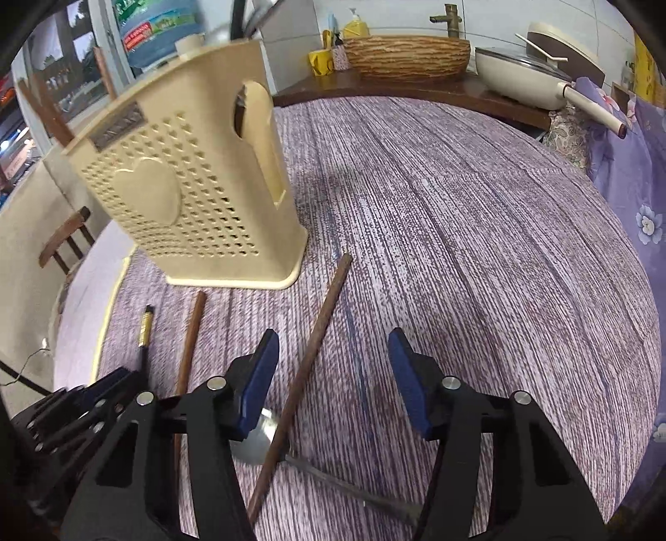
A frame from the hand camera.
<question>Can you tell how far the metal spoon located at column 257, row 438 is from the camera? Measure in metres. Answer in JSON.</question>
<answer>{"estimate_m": 0.115}</answer>
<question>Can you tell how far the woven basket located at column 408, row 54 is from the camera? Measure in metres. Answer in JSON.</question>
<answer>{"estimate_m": 0.434}</answer>
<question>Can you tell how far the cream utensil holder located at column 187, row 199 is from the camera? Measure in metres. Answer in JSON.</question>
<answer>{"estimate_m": 0.118}</answer>
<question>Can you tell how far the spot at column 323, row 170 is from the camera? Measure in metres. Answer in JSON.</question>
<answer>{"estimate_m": 0.268}</answer>
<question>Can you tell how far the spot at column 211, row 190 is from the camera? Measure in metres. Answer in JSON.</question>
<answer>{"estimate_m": 0.112}</answer>
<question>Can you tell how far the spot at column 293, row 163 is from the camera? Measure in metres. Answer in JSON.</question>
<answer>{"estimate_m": 0.291}</answer>
